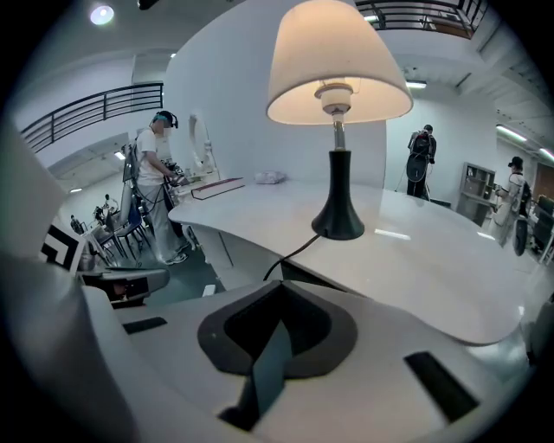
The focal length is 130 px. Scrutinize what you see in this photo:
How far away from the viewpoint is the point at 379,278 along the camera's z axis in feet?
0.398

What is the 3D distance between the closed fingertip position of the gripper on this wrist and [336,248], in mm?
116

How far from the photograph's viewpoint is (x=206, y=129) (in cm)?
108.9

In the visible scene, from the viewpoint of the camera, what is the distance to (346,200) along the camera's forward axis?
0.203 metres

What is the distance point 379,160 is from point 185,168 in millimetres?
2381

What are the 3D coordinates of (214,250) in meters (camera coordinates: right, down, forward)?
(-0.284, 0.140, 0.511)

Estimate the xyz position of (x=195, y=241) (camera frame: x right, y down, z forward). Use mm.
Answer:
(-1133, 322, 1531)

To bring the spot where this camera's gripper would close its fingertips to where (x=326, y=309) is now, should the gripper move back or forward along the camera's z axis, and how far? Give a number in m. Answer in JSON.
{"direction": "back", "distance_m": 0.046}

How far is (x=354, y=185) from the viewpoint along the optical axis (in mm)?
518

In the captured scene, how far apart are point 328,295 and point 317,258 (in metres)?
0.095

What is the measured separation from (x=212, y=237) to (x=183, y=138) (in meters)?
1.933

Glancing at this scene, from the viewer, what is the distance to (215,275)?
108.5 centimetres

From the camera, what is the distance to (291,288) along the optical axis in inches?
3.50

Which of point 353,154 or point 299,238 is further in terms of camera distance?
point 353,154

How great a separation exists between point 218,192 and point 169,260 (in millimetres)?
1397

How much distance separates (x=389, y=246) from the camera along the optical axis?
0.164m

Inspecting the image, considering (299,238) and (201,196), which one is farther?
(201,196)

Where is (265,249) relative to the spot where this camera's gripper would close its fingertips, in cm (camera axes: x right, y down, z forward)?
(-1.8, -0.1, 10.0)

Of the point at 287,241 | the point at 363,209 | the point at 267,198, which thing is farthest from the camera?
the point at 267,198

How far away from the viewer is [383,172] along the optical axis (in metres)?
0.456

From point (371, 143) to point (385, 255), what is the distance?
515mm

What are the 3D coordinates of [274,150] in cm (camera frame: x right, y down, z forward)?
(-3.8, -39.7, 73.2)

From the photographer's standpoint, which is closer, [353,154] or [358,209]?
[358,209]

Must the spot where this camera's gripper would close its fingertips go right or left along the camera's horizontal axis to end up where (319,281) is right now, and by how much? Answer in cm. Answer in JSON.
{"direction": "right", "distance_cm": 5.5}

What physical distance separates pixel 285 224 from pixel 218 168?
48.98 inches

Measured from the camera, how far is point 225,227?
28.8cm

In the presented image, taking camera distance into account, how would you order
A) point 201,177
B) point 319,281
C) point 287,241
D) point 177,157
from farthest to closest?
1. point 177,157
2. point 201,177
3. point 287,241
4. point 319,281
